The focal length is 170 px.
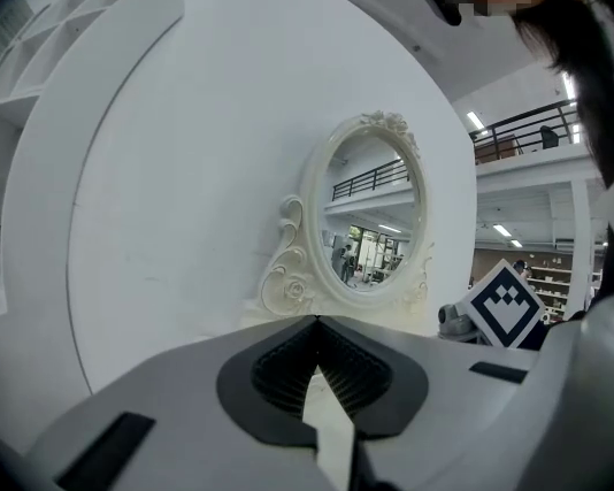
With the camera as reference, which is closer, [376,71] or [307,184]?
[307,184]

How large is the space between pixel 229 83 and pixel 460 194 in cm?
119.8

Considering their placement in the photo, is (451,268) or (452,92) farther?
(452,92)

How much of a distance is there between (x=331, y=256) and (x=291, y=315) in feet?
0.651

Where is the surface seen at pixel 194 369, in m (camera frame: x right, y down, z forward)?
(-0.042, 0.047, 0.052)

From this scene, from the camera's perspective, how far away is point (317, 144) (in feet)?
1.486

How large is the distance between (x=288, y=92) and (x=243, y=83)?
15.1 cm

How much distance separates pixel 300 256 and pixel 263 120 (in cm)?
42.0

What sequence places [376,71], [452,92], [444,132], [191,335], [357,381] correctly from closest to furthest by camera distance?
[357,381]
[191,335]
[376,71]
[444,132]
[452,92]

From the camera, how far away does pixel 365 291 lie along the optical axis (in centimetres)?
54.8

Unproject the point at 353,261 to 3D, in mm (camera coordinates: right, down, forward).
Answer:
(148, 53, 540)

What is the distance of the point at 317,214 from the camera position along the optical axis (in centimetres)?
44.2

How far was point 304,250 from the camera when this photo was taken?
44.9 centimetres

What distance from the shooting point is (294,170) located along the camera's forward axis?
1.560 feet

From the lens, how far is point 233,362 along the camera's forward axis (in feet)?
0.198

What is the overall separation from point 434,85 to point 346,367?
1473 millimetres

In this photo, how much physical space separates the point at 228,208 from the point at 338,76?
64.5 centimetres

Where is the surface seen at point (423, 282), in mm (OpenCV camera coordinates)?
(472, 159, 615)

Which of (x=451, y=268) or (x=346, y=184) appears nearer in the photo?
(x=346, y=184)

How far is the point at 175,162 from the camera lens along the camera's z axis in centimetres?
38.2

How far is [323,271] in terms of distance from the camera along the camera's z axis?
0.464 m

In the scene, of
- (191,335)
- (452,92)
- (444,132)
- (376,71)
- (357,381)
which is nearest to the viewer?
(357,381)

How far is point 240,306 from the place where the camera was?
46.3 cm
